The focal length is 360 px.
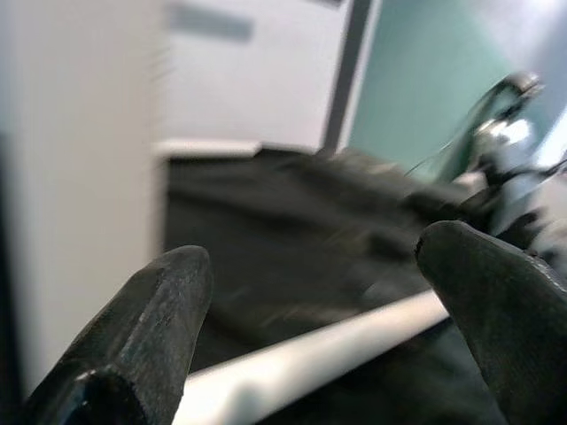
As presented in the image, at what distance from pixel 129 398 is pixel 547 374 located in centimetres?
6.8

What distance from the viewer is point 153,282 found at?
7.1 centimetres

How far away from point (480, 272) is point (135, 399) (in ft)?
0.231

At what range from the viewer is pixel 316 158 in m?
0.763

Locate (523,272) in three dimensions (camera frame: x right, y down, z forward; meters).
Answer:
(0.044, 0.012, 0.067)

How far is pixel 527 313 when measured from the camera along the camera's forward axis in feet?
0.210

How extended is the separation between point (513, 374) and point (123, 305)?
0.073 metres

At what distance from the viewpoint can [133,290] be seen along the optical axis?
0.069 metres

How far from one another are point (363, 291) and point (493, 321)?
0.983 feet

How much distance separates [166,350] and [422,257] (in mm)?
71

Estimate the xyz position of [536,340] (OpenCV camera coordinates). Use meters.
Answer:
(0.043, 0.022, 0.062)

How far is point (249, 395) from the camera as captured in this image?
0.201m

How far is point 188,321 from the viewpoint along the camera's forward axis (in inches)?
3.06

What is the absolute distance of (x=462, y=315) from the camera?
83mm

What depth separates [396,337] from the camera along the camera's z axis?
0.956 ft

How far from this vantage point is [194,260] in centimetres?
8.7

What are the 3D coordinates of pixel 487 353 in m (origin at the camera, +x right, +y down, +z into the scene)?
(0.041, 0.029, 0.073)
